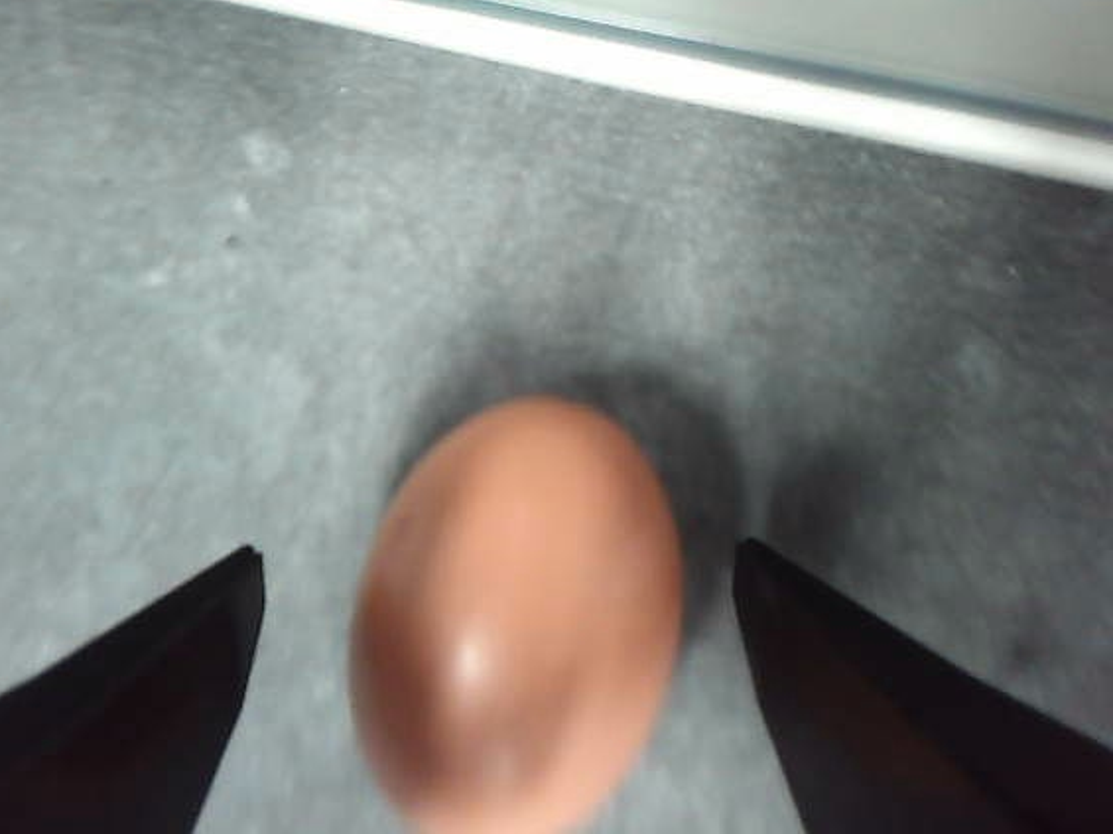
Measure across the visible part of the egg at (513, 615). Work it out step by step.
Real size ≈ 4.3 cm
Endpoints: (355, 615), (680, 615)
Size in the image = 680 − 355 = 325 px
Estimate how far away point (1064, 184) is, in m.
0.132
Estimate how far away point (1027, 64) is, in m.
0.092
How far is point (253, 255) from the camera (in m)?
0.161
